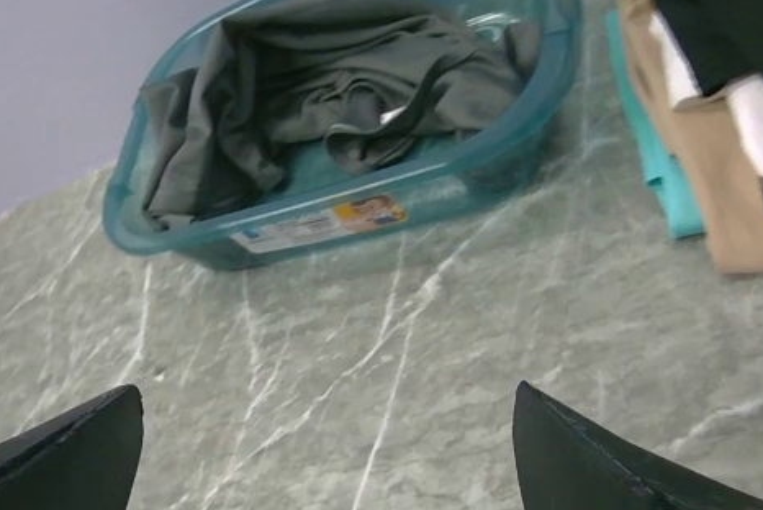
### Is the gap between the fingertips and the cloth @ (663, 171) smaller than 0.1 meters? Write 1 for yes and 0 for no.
0

